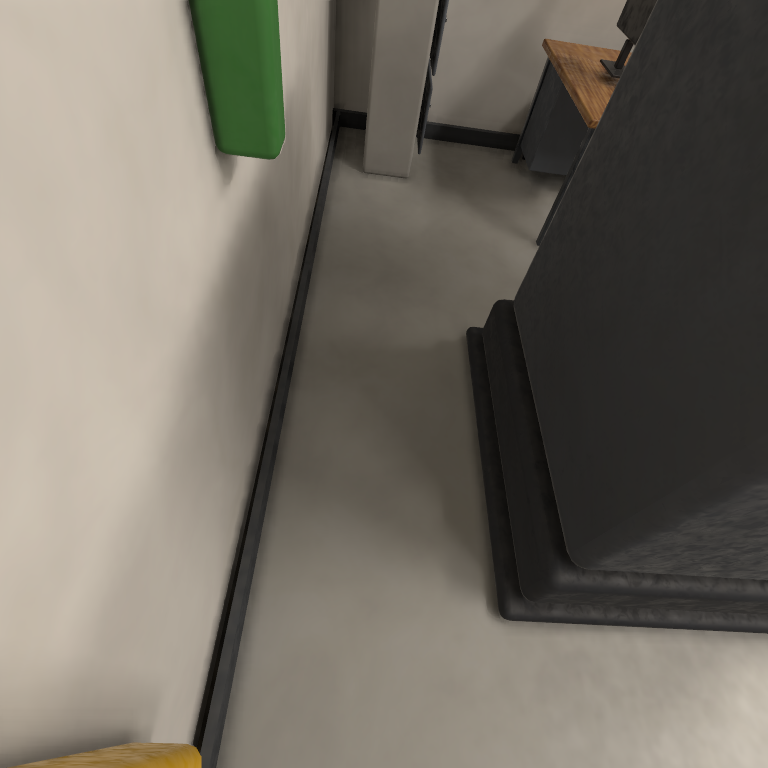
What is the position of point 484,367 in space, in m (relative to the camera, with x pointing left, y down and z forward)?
(-0.425, -0.070, 1.838)

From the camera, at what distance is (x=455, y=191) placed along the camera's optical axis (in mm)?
2774

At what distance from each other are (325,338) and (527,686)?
4.652 ft

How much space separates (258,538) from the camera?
4.411ft

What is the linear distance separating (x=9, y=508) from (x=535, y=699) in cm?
135.7

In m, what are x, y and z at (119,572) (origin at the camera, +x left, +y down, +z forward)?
(0.363, 0.258, 0.596)

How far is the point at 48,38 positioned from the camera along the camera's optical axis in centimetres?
38.0

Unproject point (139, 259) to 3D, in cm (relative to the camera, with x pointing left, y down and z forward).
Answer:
(32.2, -16.4, 57.2)

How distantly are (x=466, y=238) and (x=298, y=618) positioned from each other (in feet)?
6.798

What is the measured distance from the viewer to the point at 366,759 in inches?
43.05

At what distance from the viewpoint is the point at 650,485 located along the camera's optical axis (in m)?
0.861

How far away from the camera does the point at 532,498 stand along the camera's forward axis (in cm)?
128.5

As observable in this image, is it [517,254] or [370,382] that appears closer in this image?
[370,382]

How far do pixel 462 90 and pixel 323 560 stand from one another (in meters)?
3.130

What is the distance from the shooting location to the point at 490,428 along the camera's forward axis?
5.440 feet

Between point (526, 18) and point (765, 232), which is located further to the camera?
point (526, 18)

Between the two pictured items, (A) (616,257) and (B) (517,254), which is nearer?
(A) (616,257)

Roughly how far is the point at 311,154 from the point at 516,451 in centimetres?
173.8

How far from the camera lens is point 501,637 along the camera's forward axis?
1293 mm

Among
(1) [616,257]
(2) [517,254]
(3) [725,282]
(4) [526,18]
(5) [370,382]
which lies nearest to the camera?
(3) [725,282]

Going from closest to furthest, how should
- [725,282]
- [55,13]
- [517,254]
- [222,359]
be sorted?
[55,13]
[725,282]
[222,359]
[517,254]

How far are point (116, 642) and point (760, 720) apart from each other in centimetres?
169.8

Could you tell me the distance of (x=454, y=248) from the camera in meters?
2.412
